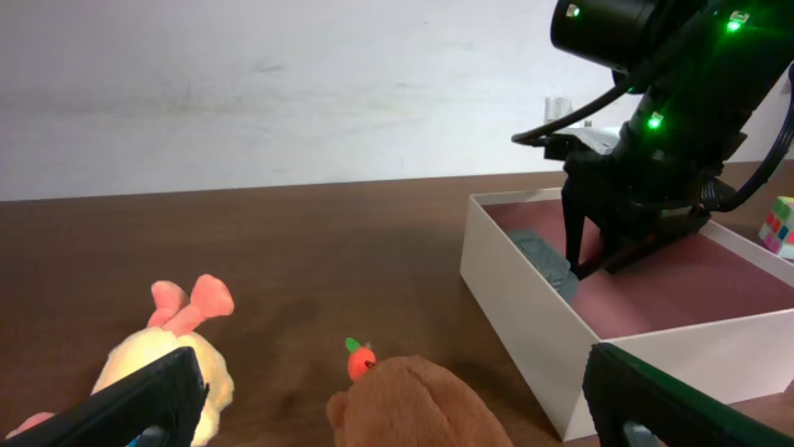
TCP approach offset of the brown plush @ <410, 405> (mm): 61
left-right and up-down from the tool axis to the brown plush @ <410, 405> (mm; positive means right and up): [6, -87]
